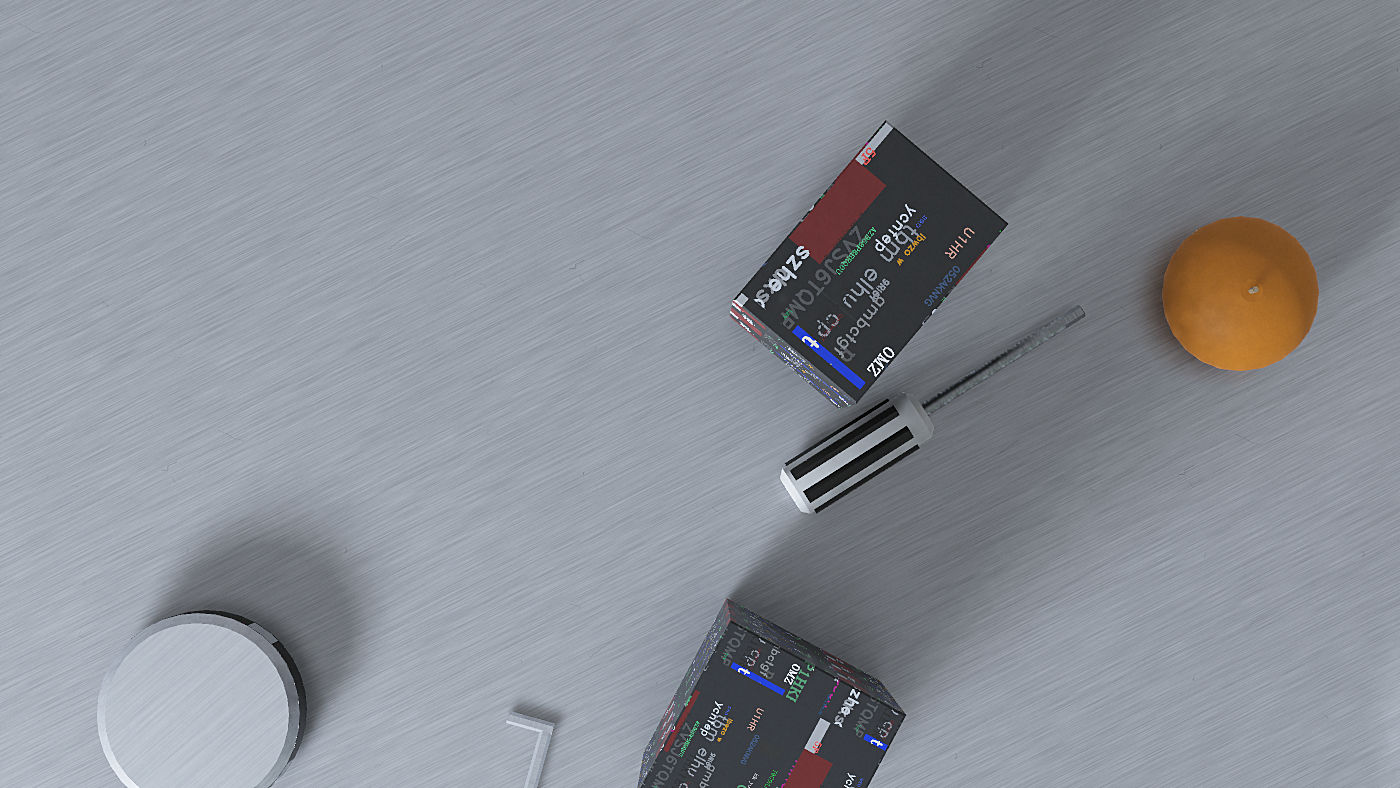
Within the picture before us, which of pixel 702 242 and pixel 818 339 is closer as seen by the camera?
pixel 818 339

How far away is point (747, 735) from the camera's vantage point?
128.9cm

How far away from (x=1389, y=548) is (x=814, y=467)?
0.822 ft

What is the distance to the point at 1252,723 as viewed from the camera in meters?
1.477

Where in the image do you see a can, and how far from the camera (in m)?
(202, 705), 1.442 m

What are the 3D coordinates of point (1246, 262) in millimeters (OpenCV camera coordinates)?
(225, -54, 1422)

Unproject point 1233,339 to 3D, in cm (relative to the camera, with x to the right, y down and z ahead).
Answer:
(22.0, -2.3, 142.6)

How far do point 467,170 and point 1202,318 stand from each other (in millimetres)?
319

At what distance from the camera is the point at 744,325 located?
1444mm

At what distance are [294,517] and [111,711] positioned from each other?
114mm

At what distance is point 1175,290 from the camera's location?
143.6 cm

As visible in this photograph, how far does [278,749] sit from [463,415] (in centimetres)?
16.2

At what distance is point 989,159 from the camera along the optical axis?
148.1 cm

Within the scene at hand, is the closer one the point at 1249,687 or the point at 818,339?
the point at 818,339

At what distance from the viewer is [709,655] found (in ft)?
4.303

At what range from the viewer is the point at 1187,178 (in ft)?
4.857

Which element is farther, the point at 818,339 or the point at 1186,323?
the point at 1186,323

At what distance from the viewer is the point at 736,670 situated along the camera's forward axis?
50.76 inches
